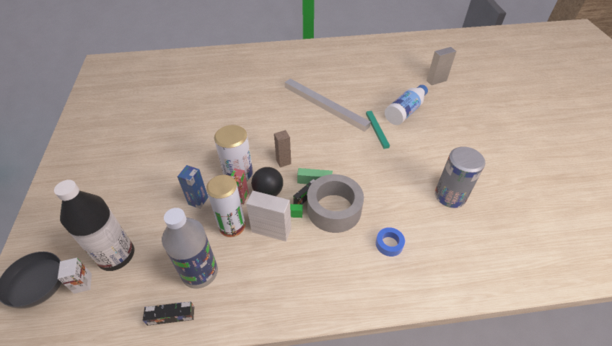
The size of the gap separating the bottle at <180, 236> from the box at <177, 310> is 34mm.
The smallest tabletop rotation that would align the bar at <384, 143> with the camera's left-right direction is 77 degrees.
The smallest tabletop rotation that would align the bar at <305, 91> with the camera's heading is 48 degrees.
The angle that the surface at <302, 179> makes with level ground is 89 degrees.
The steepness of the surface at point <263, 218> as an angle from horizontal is 90 degrees.
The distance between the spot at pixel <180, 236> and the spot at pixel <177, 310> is 143mm.
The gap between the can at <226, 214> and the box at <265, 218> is 16mm.
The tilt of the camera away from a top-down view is 41 degrees.
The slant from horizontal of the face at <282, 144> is 90 degrees.
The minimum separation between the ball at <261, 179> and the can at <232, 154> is 22mm.
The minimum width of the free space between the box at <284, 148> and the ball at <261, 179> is 41mm.
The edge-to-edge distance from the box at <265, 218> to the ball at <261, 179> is 40mm.
